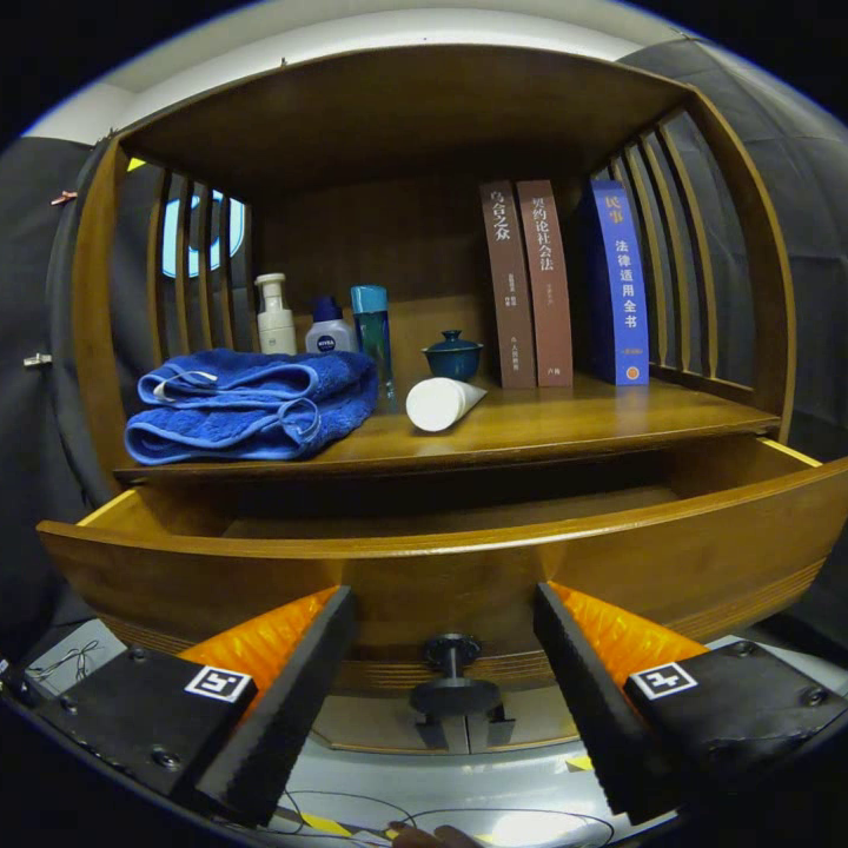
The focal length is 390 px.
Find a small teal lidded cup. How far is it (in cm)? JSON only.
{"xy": [452, 353], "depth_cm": 42.2}
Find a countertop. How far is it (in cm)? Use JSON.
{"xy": [576, 418], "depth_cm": 26.6}
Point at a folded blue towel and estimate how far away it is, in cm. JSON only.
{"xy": [249, 403], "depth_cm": 22.8}
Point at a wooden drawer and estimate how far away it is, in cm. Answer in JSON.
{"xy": [461, 564], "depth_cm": 13.1}
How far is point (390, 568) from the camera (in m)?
0.131
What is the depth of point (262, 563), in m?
0.130
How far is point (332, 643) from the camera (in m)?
0.104
